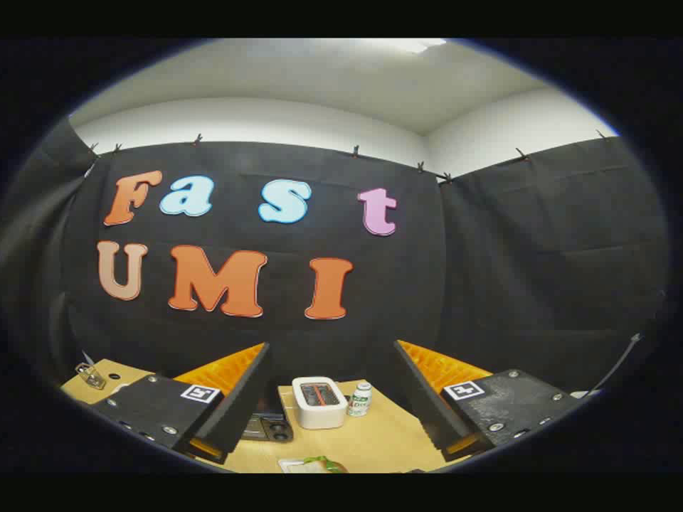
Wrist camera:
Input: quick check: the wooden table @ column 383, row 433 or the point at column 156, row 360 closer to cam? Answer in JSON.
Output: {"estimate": "wooden table @ column 383, row 433"}
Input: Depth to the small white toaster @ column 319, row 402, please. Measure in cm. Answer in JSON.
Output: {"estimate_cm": 51.0}
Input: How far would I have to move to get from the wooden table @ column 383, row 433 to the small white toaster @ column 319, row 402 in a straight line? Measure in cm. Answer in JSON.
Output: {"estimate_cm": 23.3}
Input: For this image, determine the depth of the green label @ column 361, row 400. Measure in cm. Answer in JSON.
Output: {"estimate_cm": 57.4}
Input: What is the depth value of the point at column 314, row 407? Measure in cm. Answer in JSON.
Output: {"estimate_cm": 48.0}
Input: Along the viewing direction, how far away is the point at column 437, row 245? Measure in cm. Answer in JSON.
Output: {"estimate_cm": 100.4}
